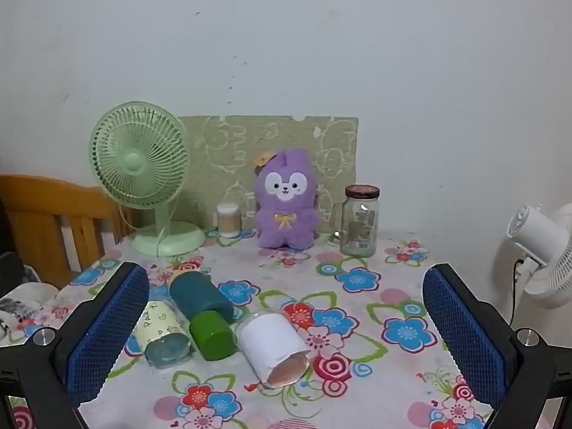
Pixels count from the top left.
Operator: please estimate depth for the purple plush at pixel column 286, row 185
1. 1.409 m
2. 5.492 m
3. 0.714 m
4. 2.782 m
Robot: 3
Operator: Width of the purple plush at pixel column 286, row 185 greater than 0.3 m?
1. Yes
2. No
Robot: 2
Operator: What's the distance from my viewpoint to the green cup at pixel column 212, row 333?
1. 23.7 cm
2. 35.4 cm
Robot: 2
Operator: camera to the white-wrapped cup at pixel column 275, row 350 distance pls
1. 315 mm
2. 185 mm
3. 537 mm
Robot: 1
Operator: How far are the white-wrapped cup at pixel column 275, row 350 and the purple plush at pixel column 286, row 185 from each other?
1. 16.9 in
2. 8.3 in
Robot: 1
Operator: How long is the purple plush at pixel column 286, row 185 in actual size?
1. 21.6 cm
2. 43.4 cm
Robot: 1
